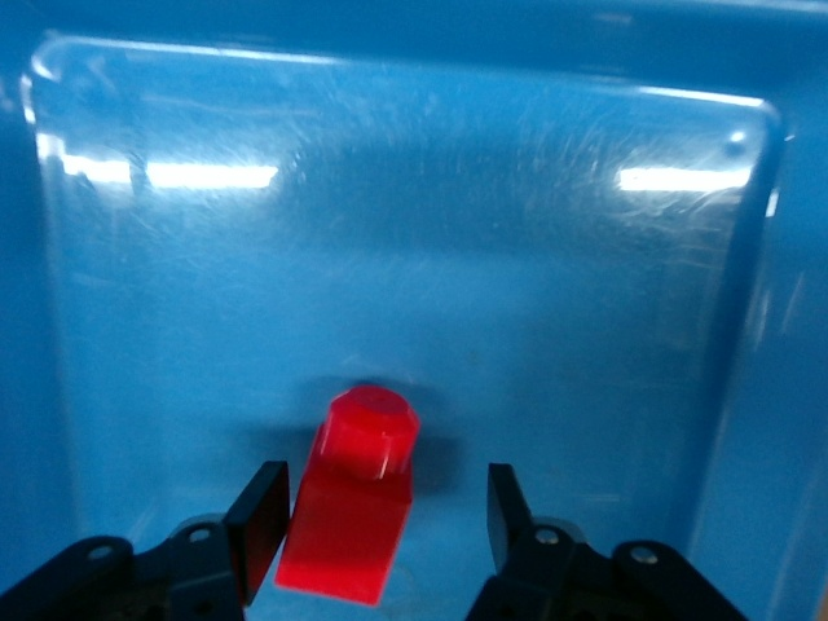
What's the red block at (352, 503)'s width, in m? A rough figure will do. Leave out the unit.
0.03
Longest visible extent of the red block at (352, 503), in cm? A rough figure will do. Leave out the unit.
6
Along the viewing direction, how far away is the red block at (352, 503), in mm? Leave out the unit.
131
